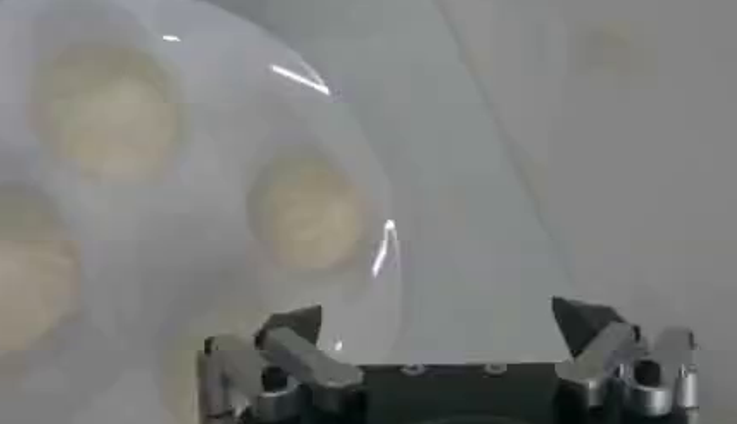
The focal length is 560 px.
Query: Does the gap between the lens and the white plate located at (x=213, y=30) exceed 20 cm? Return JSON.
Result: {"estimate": true}
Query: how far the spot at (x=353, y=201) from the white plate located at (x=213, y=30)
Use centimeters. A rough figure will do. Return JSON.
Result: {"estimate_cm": 16}
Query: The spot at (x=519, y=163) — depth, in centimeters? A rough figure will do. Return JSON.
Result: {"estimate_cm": 60}
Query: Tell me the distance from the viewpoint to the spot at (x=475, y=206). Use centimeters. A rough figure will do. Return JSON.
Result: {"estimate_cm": 54}
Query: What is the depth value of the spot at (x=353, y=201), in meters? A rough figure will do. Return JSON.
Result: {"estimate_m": 0.45}
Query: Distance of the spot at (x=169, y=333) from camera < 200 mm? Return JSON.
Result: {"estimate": false}
